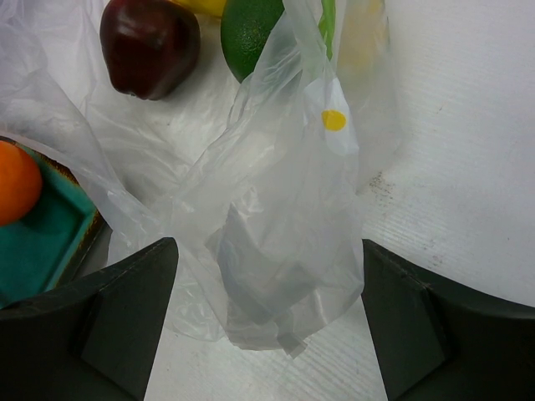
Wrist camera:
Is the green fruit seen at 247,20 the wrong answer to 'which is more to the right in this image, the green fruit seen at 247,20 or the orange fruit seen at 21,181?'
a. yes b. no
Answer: b
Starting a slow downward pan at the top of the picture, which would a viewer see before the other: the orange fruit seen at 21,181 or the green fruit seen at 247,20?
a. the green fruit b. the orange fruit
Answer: a
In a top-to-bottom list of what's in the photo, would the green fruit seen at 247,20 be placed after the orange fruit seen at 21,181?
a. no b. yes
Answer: a
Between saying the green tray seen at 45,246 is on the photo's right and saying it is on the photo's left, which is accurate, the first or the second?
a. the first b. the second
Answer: b
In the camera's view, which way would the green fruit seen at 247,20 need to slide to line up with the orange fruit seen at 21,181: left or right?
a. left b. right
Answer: a
